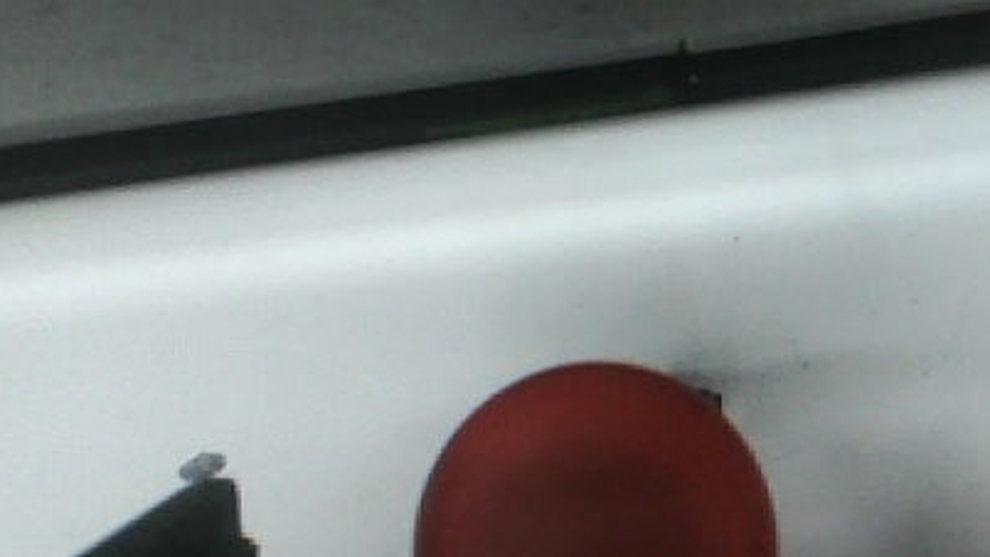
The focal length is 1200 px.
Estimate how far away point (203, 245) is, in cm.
21.2
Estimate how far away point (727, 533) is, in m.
0.127
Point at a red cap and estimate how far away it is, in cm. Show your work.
Location: (599, 548)
Opposite edges: (414, 553), (776, 553)
Apparent span = 776 − 414 = 362 px
Physical span ≈ 3.9 cm
Distance from the camera = focal length × physical span ÷ apparent span = 1200 × 3.9 ÷ 362 = 12.9 cm
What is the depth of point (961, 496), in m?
0.197
